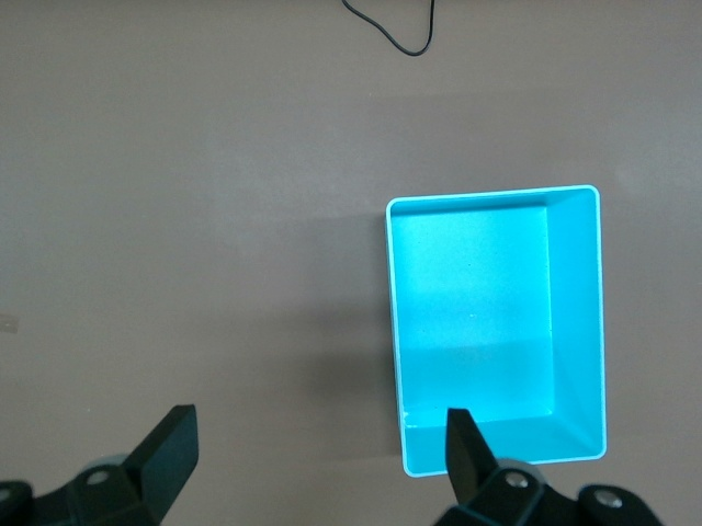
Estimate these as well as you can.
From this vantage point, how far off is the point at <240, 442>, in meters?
0.579 metres
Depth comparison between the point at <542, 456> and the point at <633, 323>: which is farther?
The point at <633, 323>
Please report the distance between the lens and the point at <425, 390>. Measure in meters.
0.583 metres
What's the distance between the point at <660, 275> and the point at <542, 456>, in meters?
0.310 metres
